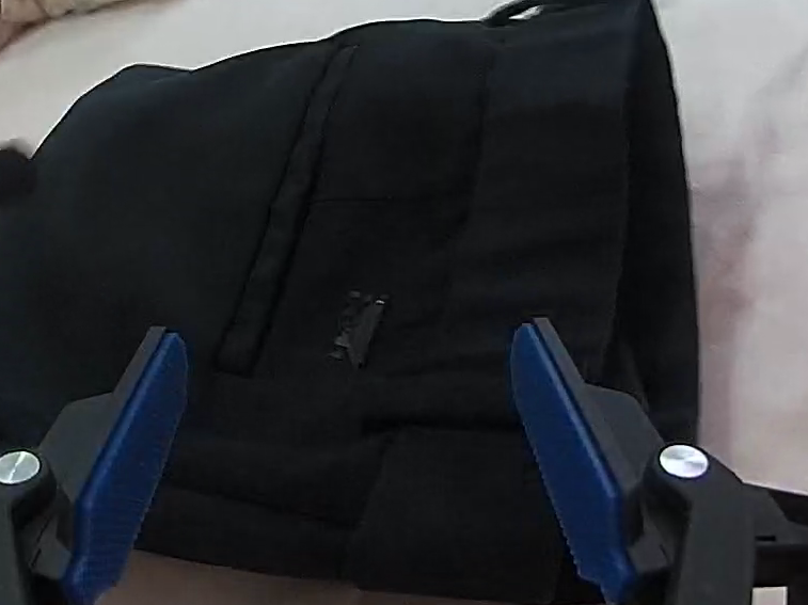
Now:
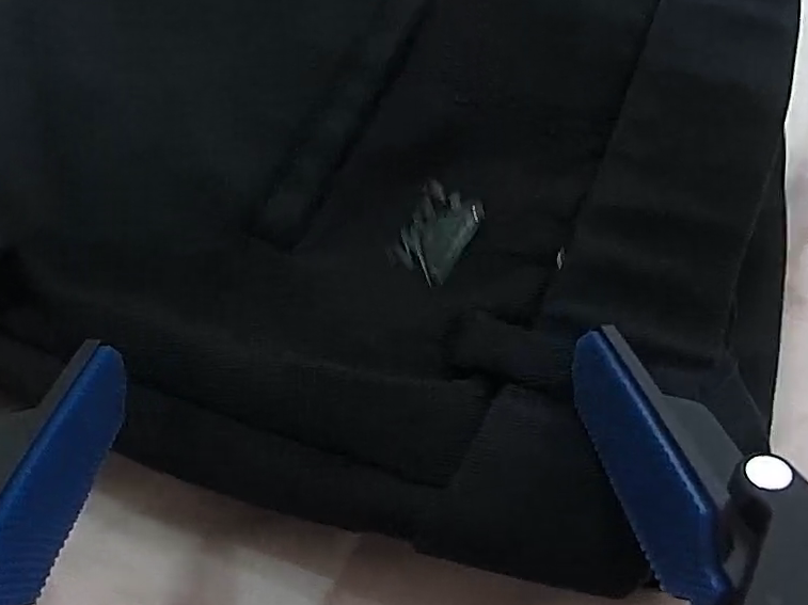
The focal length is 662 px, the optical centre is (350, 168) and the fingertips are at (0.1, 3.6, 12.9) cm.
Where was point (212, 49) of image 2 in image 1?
[172, 232]
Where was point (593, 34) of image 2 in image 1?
[447, 116]
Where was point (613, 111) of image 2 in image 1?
[471, 175]
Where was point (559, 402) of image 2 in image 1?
[454, 429]
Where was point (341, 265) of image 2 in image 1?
[286, 374]
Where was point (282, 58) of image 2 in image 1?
[223, 223]
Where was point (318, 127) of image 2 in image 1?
[257, 273]
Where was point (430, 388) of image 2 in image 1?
[352, 448]
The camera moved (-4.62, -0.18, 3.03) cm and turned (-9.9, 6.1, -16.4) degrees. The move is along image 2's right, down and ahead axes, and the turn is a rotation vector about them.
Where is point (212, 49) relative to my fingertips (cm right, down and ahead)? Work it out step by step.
Same point in image 1: (172, 232)
Lens distortion: small
Corrected for the turn = (172, 232) rotated by (9.9, -6.1, 16.4) degrees = (99, 54)
Shift in x = 99 - 212 = -113 px
Pixels from centre = 99 - 350 = -251 px
Depth = (focal length × move right - pixels from centre × move ahead) / shift = (662 × (-4.62) - (-251) × 3.03) / (-113) = (-3058.44 - (-760.53)) / (-113) = -2297.91 / (-113) = 20.3 cm
Right of the camera ≈ -4.4 cm
Down from the camera ≈ -3.8 cm
Offset = (right, down, depth) - fingertips = (-4.4, -3.8, 20.3) - (0.1, 3.6, 12.9) = (-4.5, -7.4, 7.4) cm
Between the fingers? no
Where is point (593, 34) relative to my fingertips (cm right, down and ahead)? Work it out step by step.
Same point in image 1: (447, 116)
Lens distortion: too large to triangulate
Estimated depth ≈ 16.2 cm
Right of the camera ≈ 6.4 cm
Down from the camera ≈ -3.5 cm
Offset = (right, down, depth) - fingertips = (6.4, -3.5, 16.2) - (0.1, 3.6, 12.9) = (6.3, -7.1, 3.3) cm
Between the fingers? no
